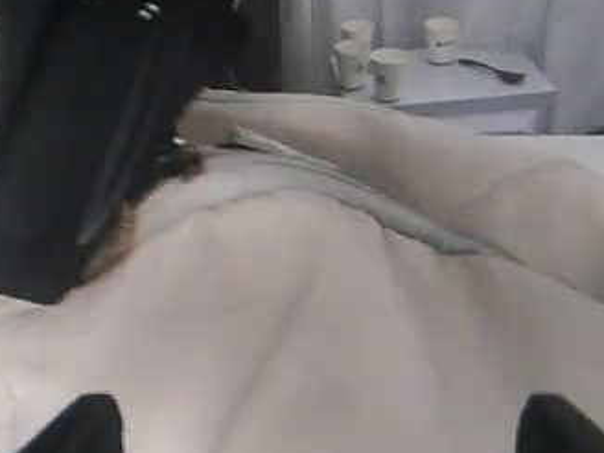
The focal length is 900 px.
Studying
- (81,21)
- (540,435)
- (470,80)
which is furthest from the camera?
(470,80)

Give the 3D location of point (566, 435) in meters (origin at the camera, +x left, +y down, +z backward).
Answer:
(-0.030, 0.023, -0.102)

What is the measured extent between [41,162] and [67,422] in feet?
0.29

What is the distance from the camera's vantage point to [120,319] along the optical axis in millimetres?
219

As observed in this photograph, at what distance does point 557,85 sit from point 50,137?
74.61 inches

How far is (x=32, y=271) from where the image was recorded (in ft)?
0.64

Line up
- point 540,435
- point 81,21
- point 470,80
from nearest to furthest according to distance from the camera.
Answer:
point 540,435, point 81,21, point 470,80

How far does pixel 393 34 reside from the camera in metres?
2.00

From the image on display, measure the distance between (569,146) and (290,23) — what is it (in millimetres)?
1512

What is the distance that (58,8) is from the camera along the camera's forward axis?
171 millimetres

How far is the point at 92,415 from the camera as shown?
107 millimetres

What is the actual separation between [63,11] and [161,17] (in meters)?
0.02

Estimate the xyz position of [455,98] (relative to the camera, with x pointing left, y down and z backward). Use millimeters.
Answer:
(-305, -254, -1792)

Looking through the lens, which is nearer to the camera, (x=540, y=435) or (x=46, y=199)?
(x=540, y=435)

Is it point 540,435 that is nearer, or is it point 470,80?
point 540,435

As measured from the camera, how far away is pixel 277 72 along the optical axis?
6.820 ft

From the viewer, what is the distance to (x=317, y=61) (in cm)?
202.8

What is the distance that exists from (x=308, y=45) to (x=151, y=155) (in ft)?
6.10

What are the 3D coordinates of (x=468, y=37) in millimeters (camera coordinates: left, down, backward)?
(-364, -412, -1973)

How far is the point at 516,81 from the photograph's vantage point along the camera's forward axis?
1835mm

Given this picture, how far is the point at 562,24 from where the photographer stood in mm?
1891

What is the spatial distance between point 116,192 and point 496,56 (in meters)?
1.86

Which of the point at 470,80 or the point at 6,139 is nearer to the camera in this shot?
the point at 6,139
